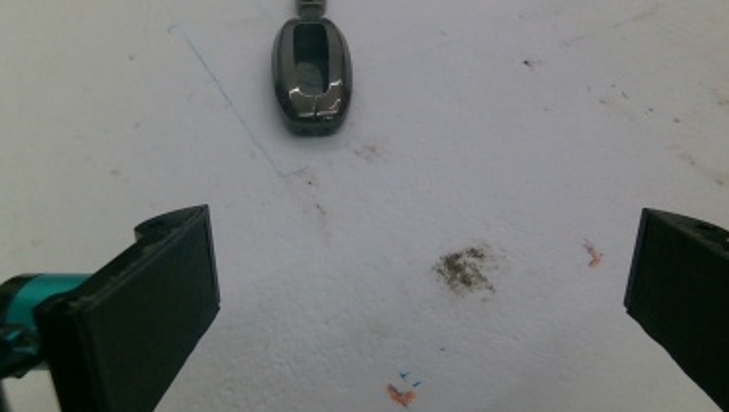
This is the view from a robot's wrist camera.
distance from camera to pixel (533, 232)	18.0 cm
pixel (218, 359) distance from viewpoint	14.3 cm
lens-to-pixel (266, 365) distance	14.3 cm
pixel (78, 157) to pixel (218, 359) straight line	12.0 cm
